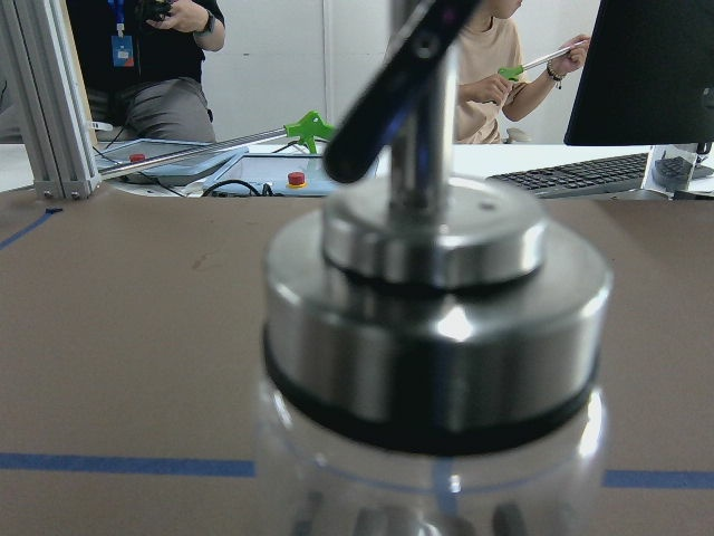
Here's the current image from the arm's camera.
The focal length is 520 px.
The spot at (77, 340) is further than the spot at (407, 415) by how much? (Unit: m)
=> 0.144
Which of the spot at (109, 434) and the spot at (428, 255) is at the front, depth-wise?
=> spot at (428, 255)
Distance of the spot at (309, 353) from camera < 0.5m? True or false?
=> true
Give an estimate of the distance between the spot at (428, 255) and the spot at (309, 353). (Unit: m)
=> 0.066
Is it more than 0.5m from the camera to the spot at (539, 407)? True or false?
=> false
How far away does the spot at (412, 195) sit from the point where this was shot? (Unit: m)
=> 0.227
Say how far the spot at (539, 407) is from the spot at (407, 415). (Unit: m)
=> 0.072
